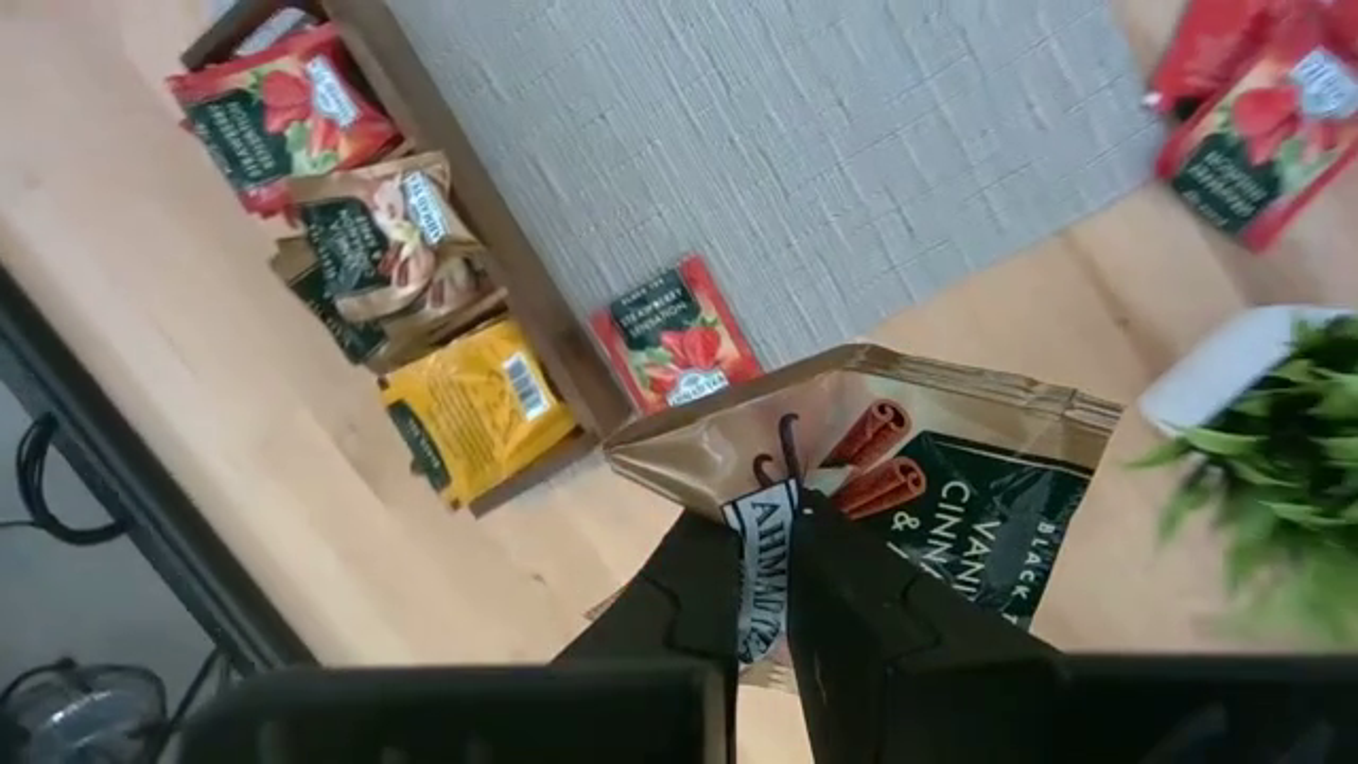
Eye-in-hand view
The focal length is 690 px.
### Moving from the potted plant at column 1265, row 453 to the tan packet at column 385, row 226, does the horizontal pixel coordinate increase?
no

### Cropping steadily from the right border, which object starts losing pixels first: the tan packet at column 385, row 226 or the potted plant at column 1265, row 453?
the potted plant

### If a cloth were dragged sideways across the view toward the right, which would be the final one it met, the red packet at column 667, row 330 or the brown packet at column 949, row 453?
the brown packet

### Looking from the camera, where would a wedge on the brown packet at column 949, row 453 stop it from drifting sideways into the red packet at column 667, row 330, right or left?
left

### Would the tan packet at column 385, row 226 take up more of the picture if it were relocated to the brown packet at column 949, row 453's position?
yes

